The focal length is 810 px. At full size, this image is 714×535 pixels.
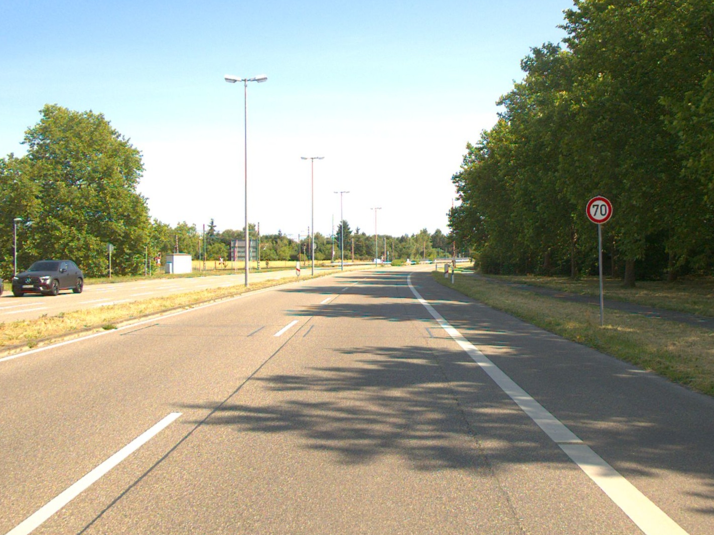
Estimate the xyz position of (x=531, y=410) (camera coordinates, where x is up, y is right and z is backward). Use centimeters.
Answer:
(-142, 181, -836)

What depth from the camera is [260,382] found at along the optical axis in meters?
10.3

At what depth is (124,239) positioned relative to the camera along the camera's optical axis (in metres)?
80.2

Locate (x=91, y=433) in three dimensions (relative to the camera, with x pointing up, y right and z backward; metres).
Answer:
(-1.42, -2.37, -7.38)

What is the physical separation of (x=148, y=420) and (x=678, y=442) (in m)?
4.89

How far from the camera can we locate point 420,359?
41.9 feet

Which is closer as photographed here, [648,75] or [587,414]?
[587,414]

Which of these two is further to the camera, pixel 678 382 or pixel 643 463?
pixel 678 382

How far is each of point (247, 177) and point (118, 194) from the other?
134 ft

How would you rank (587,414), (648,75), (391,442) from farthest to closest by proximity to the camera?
(648,75), (587,414), (391,442)

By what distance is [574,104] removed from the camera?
3013 centimetres

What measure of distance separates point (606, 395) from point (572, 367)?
2.41 metres

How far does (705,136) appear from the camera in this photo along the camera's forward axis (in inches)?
920

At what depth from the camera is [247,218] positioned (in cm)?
4113

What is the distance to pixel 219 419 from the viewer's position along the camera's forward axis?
7.95 meters

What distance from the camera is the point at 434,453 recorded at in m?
6.66

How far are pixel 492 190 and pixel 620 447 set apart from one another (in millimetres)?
58434

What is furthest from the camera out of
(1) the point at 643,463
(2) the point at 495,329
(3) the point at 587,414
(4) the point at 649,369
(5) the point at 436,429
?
(2) the point at 495,329

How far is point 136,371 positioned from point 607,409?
248 inches

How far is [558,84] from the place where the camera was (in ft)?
119

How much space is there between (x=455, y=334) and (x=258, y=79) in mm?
27523

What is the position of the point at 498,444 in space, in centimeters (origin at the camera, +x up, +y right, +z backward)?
(-144, 121, -689)
